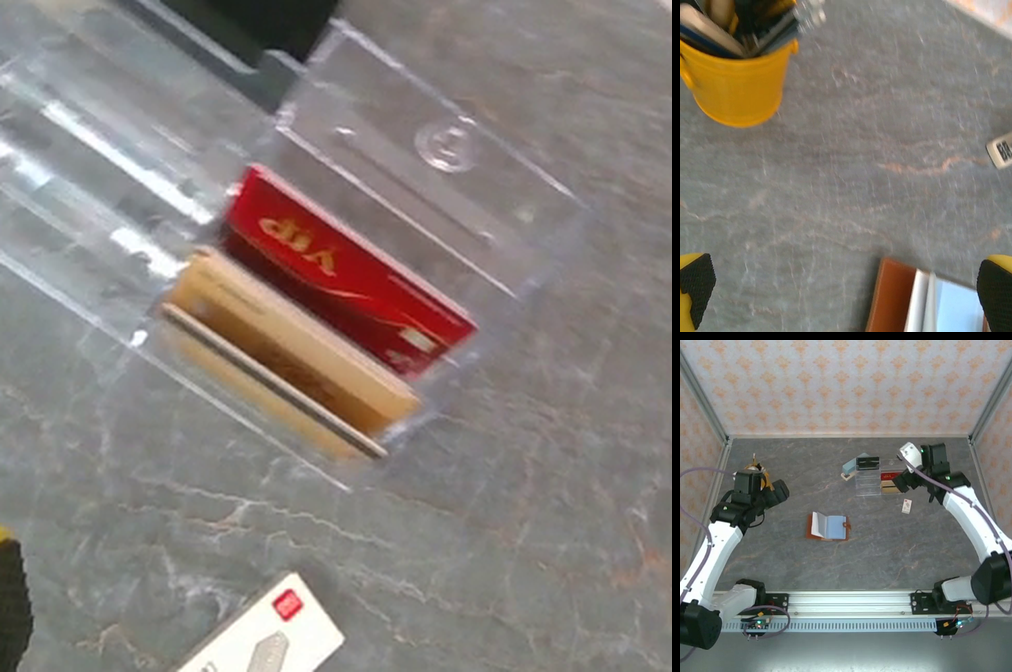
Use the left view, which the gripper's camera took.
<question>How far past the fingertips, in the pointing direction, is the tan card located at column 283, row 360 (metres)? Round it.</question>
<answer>0.16</answer>
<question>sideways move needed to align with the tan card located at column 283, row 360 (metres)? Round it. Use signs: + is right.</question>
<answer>-0.05</answer>
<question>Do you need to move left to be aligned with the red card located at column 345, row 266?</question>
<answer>Yes</answer>
